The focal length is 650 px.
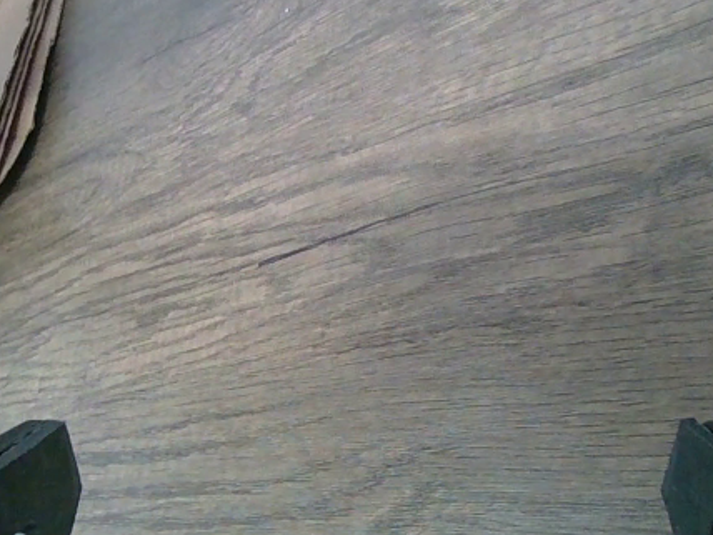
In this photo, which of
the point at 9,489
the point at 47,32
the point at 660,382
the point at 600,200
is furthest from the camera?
the point at 47,32

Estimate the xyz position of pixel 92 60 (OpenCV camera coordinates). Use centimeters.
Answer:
(-16.0, -12.5, 38.6)

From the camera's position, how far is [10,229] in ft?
1.257

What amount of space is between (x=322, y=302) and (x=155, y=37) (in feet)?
0.694

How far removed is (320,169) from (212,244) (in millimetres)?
58

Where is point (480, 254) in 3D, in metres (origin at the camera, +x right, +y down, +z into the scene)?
(0.035, -0.004, 0.185)

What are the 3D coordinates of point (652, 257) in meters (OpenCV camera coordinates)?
(0.071, -0.003, 0.155)

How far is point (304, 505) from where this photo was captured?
19.8cm

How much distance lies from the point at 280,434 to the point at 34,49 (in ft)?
1.137

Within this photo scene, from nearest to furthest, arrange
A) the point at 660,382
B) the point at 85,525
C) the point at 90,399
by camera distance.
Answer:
the point at 660,382 < the point at 85,525 < the point at 90,399

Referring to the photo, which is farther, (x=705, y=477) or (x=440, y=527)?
(x=440, y=527)

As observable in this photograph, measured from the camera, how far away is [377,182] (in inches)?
8.52

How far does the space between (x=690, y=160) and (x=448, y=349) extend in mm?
79

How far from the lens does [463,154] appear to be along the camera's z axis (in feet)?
0.650

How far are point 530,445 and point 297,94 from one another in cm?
16.2

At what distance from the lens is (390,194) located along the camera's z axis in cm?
21.2

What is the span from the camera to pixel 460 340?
181 mm

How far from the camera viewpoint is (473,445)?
170mm

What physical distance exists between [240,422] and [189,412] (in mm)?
28

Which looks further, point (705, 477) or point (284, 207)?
point (284, 207)

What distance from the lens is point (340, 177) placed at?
0.747 feet

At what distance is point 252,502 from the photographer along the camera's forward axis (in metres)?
0.210
